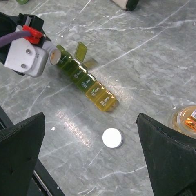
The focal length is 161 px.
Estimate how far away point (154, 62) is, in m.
0.340
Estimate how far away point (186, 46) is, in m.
0.329
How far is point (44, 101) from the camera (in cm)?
39.7
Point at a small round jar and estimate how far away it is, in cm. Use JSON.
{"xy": [195, 119], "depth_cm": 20.9}
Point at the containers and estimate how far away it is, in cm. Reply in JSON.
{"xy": [84, 82], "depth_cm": 34.9}
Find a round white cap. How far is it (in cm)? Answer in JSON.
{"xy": [112, 137], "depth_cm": 31.8}
